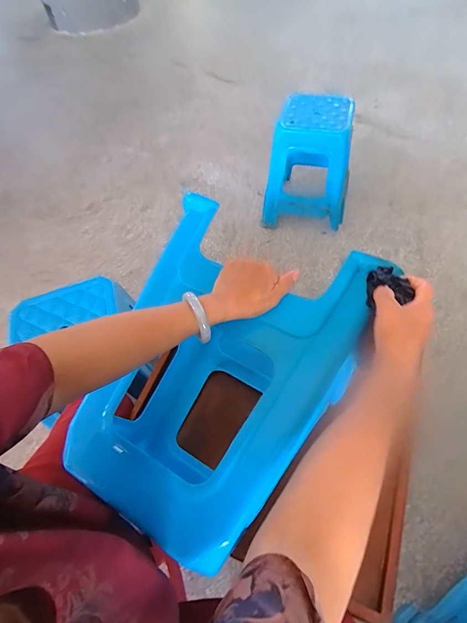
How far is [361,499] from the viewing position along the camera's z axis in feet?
0.953

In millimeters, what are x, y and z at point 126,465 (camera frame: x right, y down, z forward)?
(-142, 204, 432)

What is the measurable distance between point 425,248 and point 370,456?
56.17 inches

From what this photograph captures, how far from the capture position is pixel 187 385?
74.9cm

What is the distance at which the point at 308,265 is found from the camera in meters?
1.518

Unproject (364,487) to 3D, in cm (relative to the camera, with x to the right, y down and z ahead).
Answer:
(11.9, 16.1, 29.8)

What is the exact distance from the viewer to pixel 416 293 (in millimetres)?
416

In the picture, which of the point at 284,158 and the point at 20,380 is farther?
the point at 284,158

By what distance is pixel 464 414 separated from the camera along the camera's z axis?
1061mm

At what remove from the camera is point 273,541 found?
0.943 ft

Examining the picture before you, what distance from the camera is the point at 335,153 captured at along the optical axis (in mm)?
1333

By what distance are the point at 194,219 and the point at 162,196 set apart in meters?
1.269

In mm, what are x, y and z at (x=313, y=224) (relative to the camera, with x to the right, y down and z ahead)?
(383, -418, 1567)

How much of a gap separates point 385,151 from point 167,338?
1996mm

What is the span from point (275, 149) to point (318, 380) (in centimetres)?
121.1

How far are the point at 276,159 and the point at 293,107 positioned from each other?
0.217 metres

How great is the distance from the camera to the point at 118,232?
1749mm

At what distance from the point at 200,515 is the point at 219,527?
2.6 cm

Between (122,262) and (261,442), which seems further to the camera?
(122,262)

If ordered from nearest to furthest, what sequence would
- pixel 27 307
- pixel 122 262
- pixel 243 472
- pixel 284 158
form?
1. pixel 243 472
2. pixel 27 307
3. pixel 284 158
4. pixel 122 262

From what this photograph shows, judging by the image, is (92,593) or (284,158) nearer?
(92,593)

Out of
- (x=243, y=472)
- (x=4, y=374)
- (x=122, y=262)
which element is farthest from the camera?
(x=122, y=262)

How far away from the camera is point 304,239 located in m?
1.572
